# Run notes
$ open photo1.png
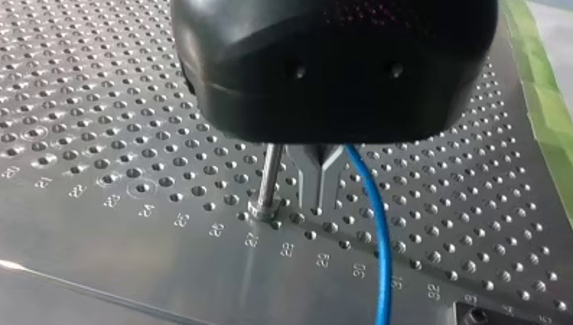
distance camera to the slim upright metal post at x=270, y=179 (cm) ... 23.6
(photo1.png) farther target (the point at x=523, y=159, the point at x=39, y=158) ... point at x=523, y=159
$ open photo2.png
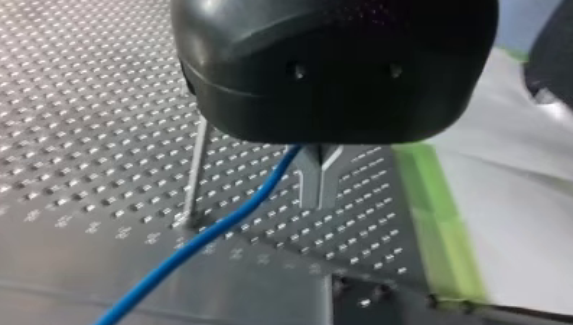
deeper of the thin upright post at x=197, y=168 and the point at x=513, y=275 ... point at x=513, y=275
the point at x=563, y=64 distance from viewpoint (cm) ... 75.8
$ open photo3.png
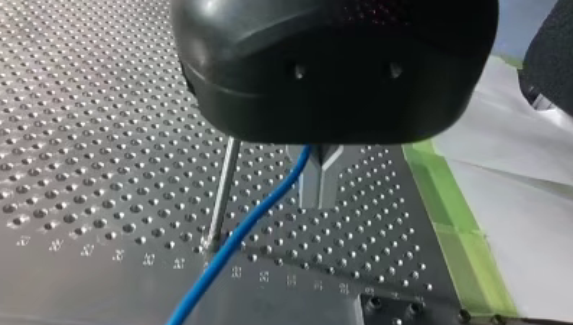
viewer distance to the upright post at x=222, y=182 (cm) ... 28.4
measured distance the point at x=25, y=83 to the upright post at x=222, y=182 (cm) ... 25.9
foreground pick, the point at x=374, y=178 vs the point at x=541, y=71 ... point at x=374, y=178
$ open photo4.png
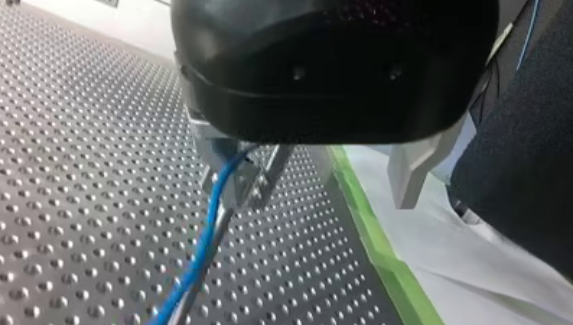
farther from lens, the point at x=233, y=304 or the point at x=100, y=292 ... point at x=233, y=304
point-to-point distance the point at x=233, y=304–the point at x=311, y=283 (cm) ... 8.3
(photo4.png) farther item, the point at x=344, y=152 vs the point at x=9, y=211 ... point at x=344, y=152
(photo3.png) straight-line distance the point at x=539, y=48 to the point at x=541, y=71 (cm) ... 5.0
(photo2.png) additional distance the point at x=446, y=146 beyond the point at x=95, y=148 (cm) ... 15.4
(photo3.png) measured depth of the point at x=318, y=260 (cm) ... 33.7
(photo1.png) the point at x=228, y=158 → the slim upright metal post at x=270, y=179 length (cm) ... 5.8
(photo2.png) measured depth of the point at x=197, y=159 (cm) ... 29.0
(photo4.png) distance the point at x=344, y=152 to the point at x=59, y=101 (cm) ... 45.0
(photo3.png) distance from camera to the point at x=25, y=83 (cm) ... 41.6
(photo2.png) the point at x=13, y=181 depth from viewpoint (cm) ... 31.3
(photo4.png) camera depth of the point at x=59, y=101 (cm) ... 45.4
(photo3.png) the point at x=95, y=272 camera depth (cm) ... 27.9
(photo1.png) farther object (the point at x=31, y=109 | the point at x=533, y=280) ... point at x=31, y=109
